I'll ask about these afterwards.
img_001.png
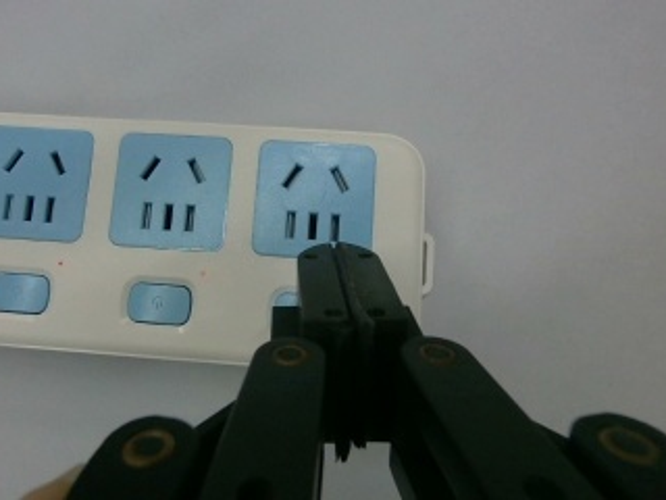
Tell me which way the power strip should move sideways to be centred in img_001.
right
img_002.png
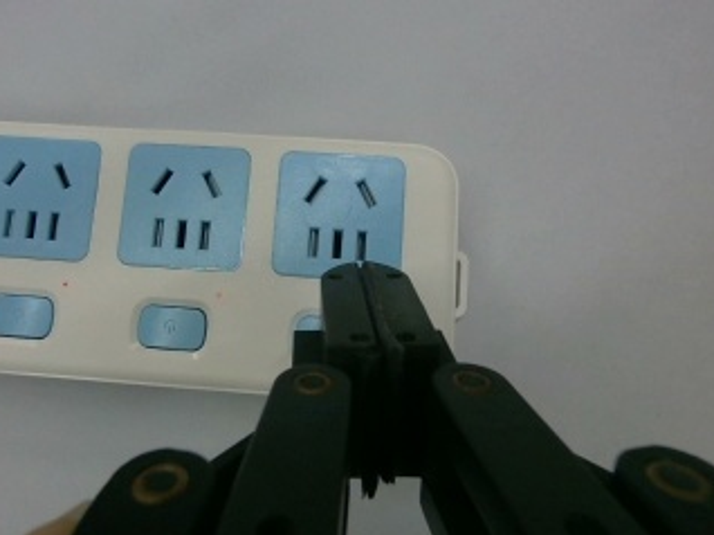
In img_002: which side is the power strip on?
left
